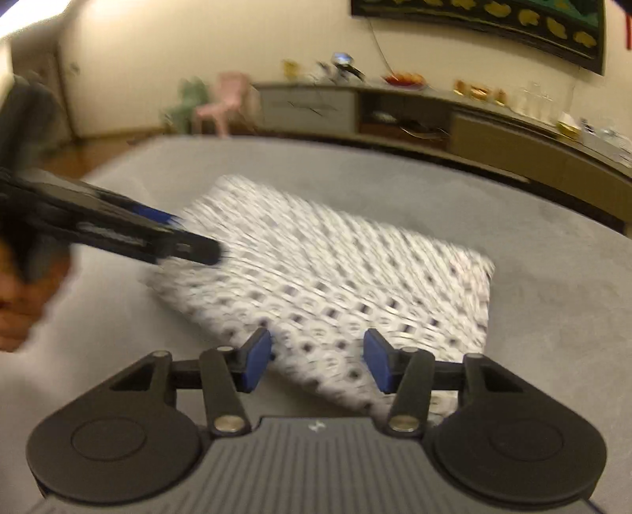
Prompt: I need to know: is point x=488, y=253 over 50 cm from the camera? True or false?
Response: False.

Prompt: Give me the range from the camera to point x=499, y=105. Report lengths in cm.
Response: 112.8 cm.

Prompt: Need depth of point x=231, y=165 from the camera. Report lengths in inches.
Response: 17.3 in, roughly.

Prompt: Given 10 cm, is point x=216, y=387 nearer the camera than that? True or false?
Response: True.

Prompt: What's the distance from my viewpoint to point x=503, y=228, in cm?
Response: About 28.9 cm.

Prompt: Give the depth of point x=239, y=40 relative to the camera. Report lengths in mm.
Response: 1484 mm from the camera.

